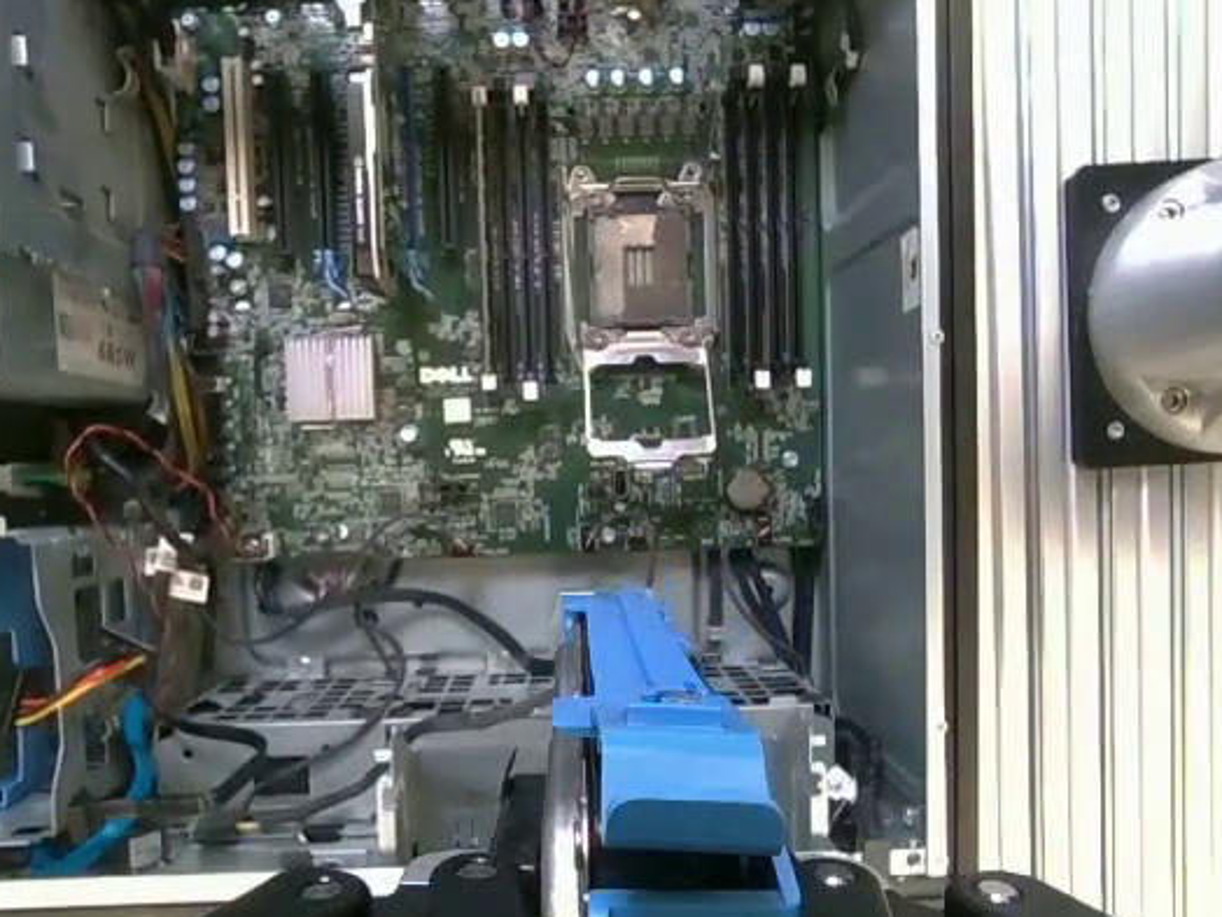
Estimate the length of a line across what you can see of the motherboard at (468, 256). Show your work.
Actual span ≈ 31.0 cm
Edges: (203, 261), (816, 250)
Apparent span = √((816 - 203)² + (261 - 250)²) = 613 px
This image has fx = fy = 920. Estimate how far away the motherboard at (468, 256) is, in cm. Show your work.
Depth = focal length × actual span / apparent span = 920 × 31.0 / 613 = 46.5 cm
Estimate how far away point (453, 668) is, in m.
0.482
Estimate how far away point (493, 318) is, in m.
0.462
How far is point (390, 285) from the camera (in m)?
0.423
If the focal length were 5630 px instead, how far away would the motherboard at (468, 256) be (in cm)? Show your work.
Depth = focal length × actual span / apparent span = 5630 × 31.0 / 613 = 284.7 cm
